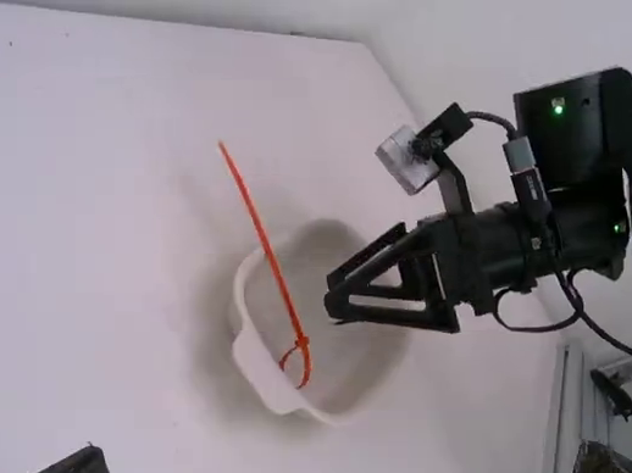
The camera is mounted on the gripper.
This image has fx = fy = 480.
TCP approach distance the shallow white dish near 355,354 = 29.7 cm.
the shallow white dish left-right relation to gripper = Right.
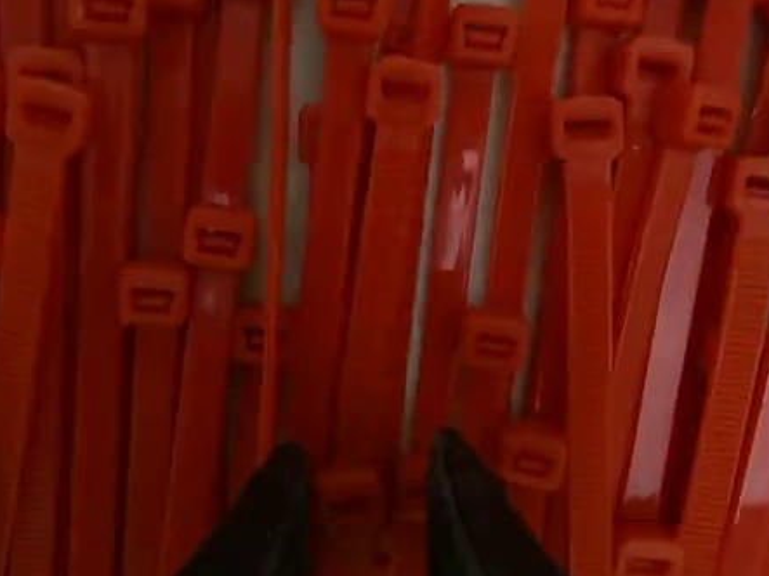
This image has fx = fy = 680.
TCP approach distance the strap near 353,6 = 2.6 cm.
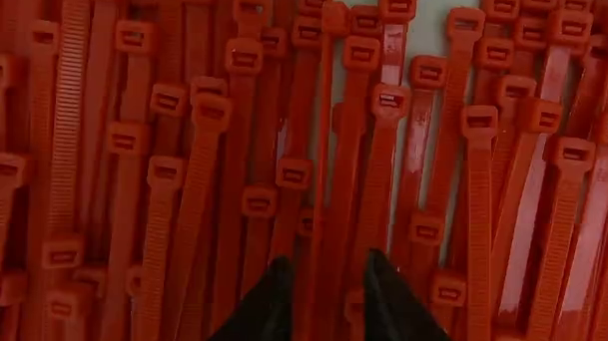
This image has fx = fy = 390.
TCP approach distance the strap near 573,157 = 1.9 cm.
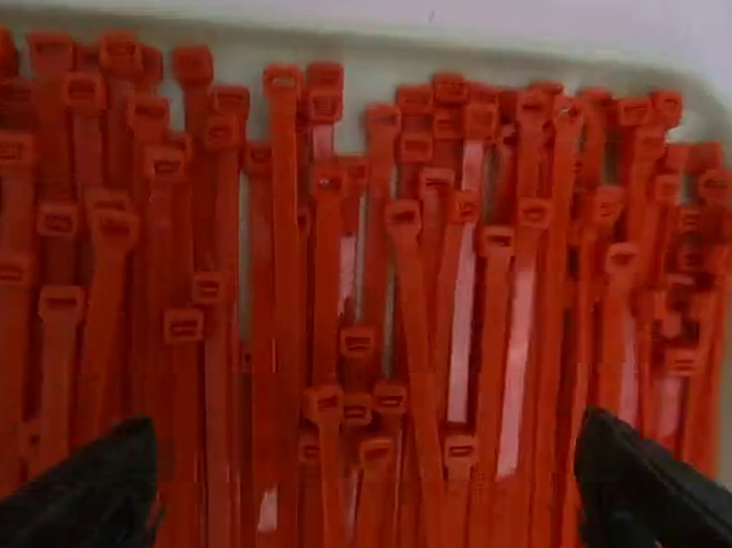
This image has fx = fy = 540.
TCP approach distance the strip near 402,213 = 5.9 cm.
